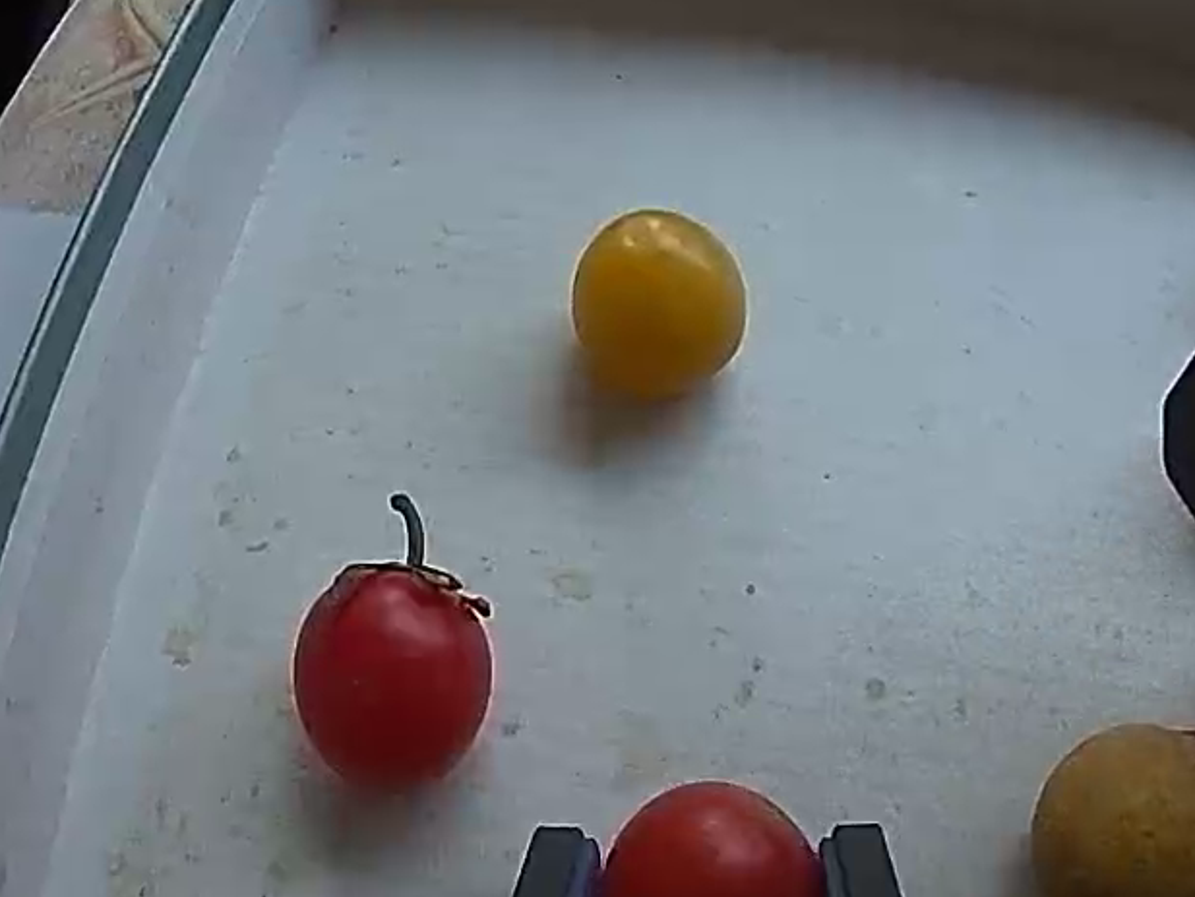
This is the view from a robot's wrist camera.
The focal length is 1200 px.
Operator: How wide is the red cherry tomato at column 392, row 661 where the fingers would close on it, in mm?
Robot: around 21 mm
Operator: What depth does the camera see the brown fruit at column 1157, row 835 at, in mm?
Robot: around 112 mm
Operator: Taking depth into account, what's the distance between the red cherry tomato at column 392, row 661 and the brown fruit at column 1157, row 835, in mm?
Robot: around 80 mm
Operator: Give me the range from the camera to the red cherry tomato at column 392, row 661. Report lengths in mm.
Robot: around 119 mm
